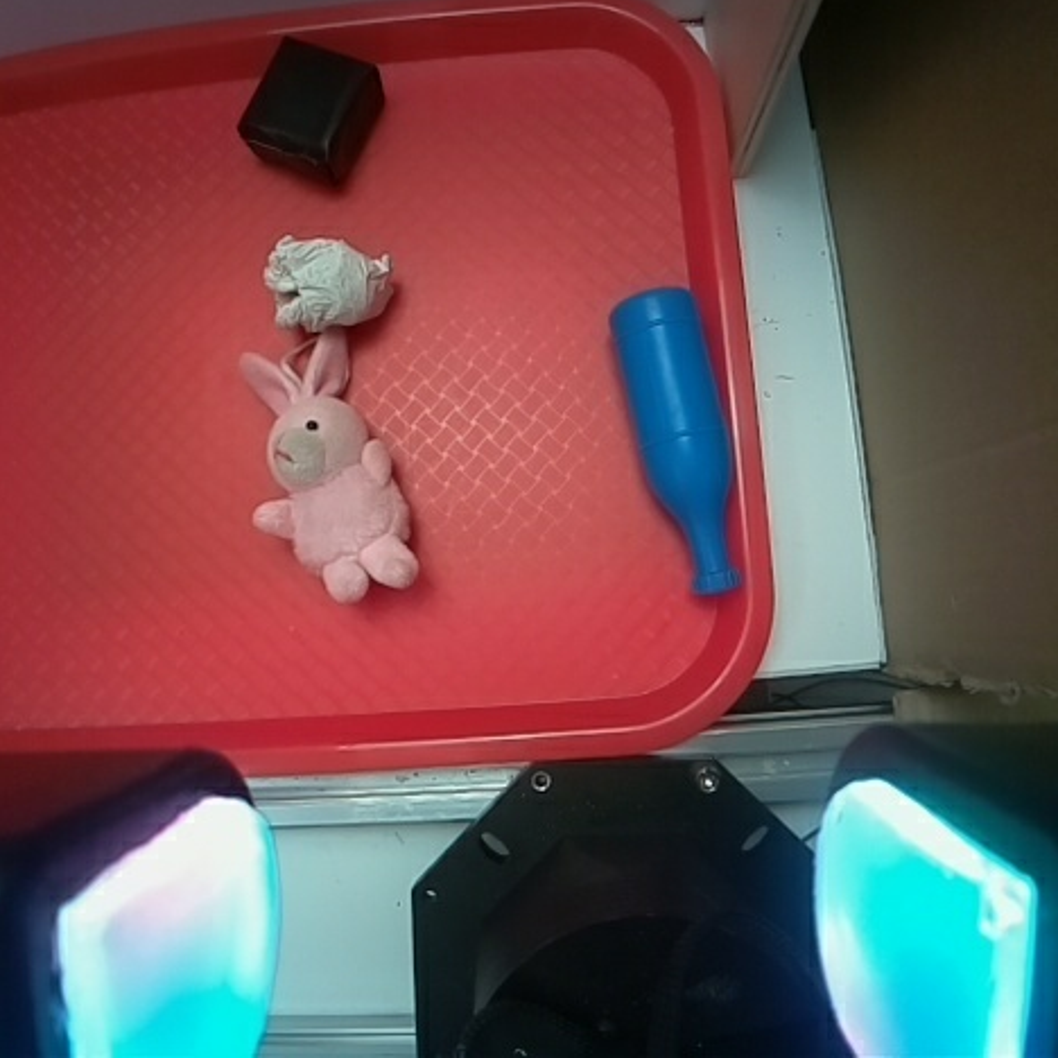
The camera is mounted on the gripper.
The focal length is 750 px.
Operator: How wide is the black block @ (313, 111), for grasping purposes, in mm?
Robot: Looks like 46 mm.
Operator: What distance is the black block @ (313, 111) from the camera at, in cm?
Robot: Depth: 28.0 cm.
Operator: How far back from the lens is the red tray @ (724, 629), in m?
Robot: Depth: 0.270 m.
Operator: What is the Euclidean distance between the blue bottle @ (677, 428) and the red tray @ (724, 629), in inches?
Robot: About 3.0 in apart.
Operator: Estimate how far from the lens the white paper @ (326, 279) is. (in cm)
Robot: Its depth is about 26.0 cm.
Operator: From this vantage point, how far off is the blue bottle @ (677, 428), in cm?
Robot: It's roughly 25.7 cm from the lens.
